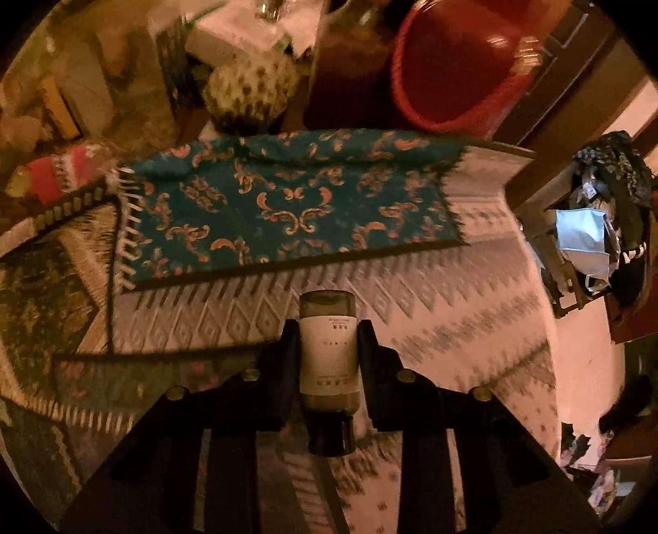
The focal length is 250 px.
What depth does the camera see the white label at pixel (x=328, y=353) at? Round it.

It's 10 centimetres away.

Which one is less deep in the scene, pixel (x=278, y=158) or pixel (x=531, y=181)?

Pixel (x=278, y=158) is the nearer one.

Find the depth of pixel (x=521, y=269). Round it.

The depth is 19 centimetres.

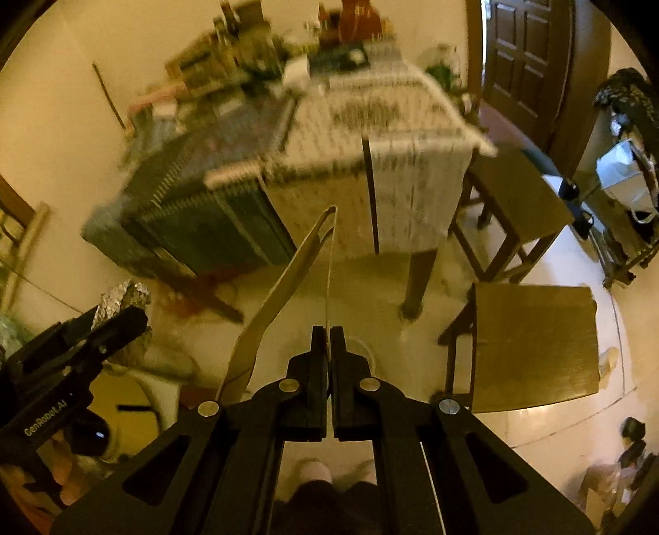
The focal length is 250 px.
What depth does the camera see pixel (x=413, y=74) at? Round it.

It's 36 centimetres away.

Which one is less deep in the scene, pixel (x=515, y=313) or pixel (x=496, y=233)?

Pixel (x=515, y=313) is the nearer one.

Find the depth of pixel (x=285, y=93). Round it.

The depth is 39 centimetres.

